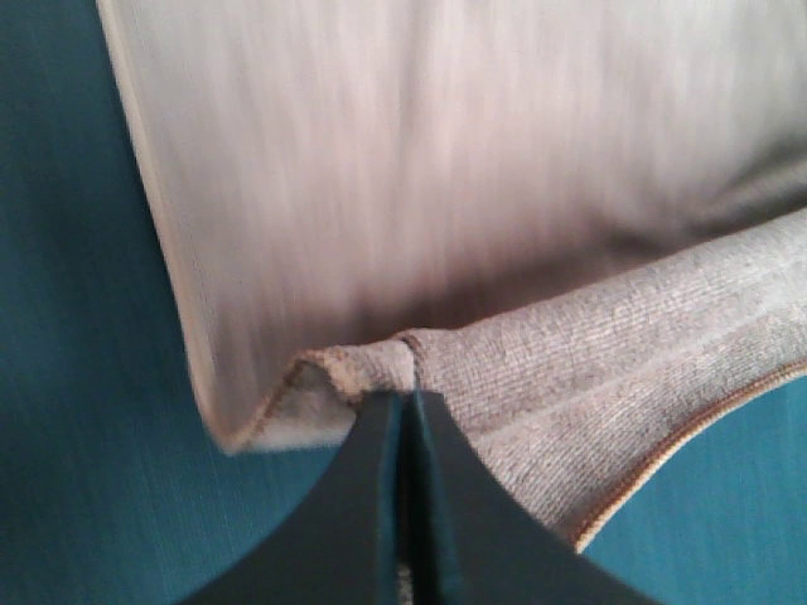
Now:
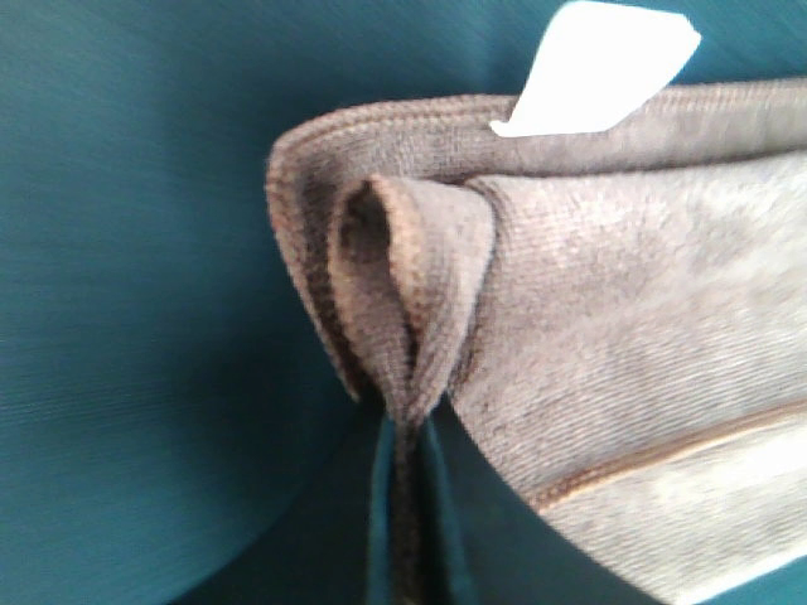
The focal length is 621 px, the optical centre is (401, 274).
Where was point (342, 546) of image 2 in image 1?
on the gripper
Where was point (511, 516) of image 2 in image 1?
on the gripper
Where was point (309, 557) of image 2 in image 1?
on the gripper
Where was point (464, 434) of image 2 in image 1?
on the gripper
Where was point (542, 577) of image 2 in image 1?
on the gripper
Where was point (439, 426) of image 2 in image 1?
on the gripper
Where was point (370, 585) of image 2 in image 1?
on the gripper
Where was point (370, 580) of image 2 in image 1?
on the gripper
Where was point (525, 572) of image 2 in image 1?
on the gripper
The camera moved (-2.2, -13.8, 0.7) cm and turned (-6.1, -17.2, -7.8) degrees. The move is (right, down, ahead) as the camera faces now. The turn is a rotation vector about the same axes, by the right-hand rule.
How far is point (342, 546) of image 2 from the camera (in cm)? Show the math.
Match in image 1: it moves with the camera, so can't triangulate
Depth by eye: about 6.9 cm
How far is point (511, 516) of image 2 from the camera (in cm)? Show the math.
Match in image 1: it moves with the camera, so can't triangulate
Depth by eye: about 7.7 cm
